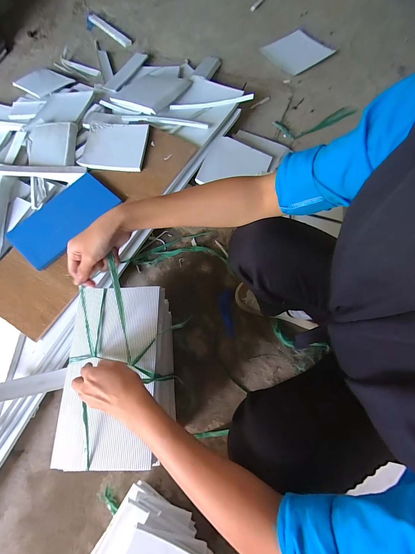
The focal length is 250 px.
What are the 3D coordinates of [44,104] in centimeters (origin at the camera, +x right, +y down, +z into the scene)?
(-59.2, -62.7, 91.5)

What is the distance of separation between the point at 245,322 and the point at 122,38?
4.311ft

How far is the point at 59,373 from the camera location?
23.27 inches

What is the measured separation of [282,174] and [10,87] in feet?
4.242

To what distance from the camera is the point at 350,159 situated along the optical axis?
23.8cm

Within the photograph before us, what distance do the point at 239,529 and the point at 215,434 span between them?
0.383 meters

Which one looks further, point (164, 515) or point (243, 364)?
point (243, 364)

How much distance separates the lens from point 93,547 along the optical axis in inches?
20.24

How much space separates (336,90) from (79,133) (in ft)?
3.432

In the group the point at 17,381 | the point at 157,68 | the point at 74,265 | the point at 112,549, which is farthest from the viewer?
the point at 157,68

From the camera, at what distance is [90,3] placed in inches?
47.56

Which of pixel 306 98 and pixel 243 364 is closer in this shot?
pixel 243 364

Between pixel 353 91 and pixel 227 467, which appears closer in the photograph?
pixel 227 467

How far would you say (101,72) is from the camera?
101.8cm

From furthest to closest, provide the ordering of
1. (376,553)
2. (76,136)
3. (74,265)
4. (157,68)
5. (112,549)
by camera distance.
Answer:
(157,68) → (76,136) → (112,549) → (74,265) → (376,553)

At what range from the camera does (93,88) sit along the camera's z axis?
94.5 centimetres

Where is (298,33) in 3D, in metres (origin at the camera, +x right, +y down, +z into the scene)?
(0.429, -1.149, 1.189)

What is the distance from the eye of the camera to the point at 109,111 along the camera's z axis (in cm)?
86.0

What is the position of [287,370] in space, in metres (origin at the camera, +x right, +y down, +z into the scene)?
(0.203, 0.239, 0.633)

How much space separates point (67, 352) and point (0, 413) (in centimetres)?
17.4

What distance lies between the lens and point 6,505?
54.6 cm

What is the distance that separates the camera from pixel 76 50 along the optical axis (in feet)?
3.556

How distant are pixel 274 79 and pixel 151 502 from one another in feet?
4.864
